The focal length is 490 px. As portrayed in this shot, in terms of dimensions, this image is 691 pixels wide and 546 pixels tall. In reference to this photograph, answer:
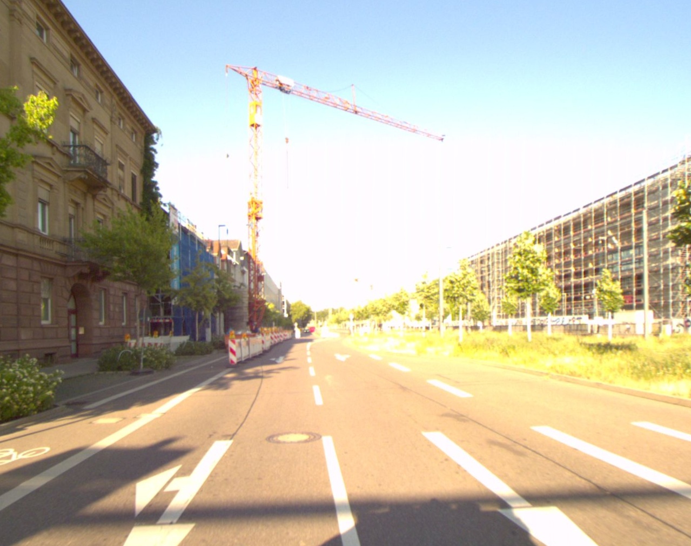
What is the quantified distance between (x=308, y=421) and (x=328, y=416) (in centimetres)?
47

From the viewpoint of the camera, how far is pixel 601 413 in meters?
8.63

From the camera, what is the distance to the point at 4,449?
6.95m

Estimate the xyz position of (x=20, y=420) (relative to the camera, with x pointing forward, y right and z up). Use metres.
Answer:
(8.19, -5.86, -2.65)

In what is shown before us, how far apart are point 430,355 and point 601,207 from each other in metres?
69.3

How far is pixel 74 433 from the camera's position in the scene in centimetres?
796

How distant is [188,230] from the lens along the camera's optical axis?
3709 centimetres

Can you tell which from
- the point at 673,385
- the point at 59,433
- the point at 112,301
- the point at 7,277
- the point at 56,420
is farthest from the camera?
the point at 112,301

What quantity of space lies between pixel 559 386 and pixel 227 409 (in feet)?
26.0

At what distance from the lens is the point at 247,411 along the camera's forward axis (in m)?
9.59

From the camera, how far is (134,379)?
16313 mm

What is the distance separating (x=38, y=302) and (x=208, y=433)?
14.1 m

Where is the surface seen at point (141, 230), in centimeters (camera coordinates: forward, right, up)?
(1846, -783, 156)

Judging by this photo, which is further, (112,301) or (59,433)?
(112,301)

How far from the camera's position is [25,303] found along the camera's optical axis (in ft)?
56.9

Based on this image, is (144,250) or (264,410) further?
(144,250)

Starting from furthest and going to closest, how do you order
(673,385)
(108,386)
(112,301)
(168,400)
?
(112,301) → (108,386) → (168,400) → (673,385)

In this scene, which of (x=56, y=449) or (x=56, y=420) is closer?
(x=56, y=449)

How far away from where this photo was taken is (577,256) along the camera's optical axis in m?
82.9

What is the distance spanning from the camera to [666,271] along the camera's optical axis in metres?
65.4

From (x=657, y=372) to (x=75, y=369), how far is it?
62.4ft

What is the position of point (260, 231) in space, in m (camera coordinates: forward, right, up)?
(47.57, -8.45, 3.76)

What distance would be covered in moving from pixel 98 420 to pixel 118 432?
1.56 meters
